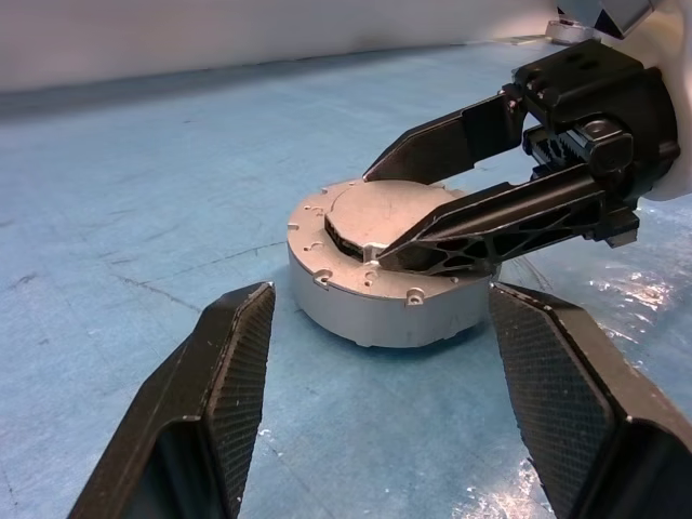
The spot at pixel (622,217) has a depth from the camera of 140 mm.
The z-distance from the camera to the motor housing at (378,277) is 158 mm.
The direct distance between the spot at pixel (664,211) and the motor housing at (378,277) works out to 236 mm.
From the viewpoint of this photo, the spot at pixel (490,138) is 189 mm away.
